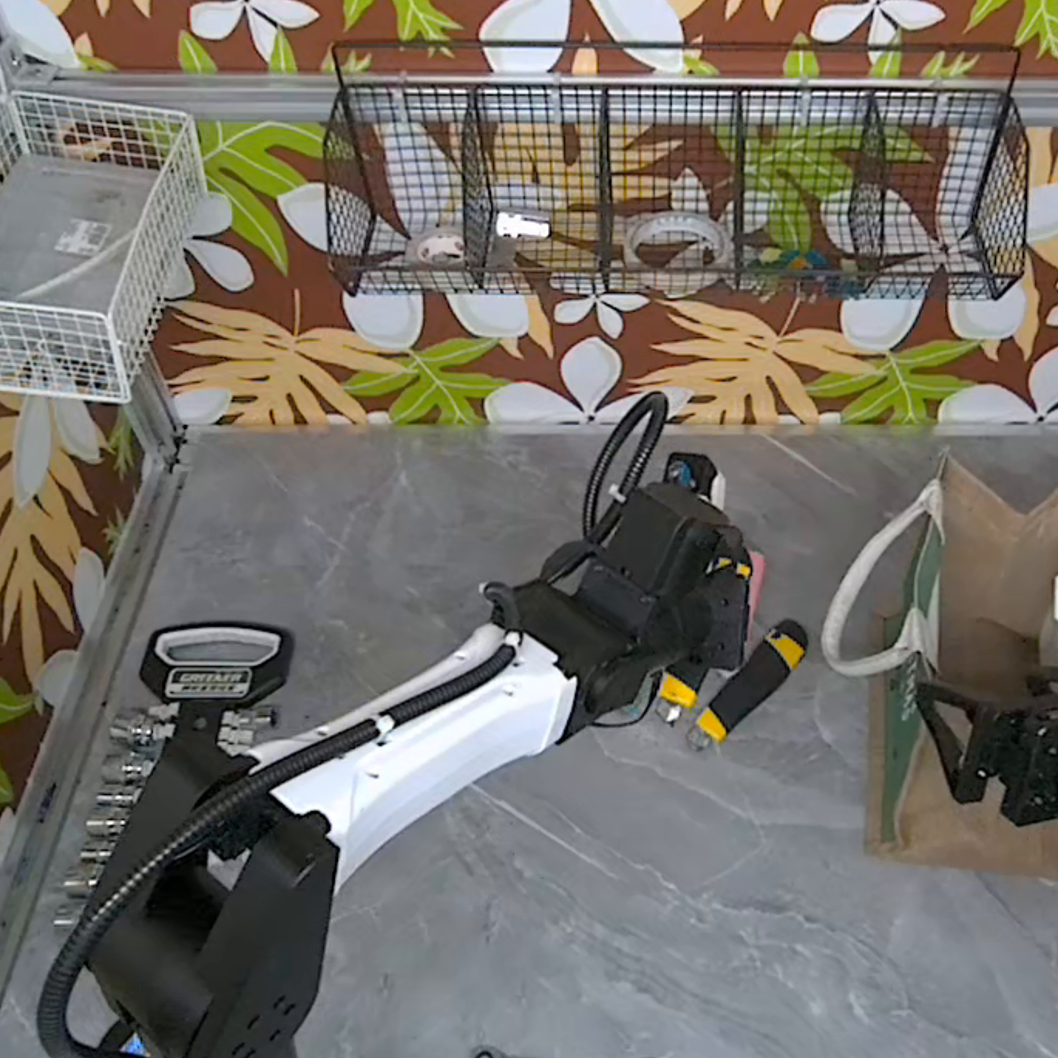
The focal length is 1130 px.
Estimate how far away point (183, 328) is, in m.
1.147
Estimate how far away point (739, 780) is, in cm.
97.5
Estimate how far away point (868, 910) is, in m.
0.900
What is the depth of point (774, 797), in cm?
96.7
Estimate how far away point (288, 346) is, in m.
1.183
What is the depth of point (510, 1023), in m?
0.847
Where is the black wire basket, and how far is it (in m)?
(768, 167), 0.979 m
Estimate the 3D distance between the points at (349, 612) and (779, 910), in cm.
48.6
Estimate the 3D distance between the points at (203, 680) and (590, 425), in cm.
49.3
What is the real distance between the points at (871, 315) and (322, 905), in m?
0.862
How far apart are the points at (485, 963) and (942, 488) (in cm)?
51.1
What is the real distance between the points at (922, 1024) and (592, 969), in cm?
25.2
